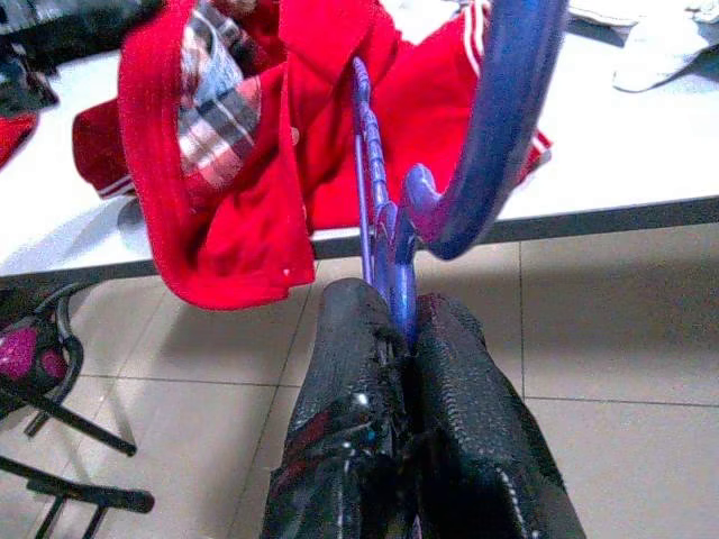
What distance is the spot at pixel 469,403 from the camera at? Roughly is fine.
6 cm

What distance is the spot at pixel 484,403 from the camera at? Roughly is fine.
6 cm

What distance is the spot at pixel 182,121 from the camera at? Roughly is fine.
26 cm

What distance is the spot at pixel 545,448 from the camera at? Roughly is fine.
6 cm

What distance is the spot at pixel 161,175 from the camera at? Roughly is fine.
26 cm

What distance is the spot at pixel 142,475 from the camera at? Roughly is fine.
100 cm

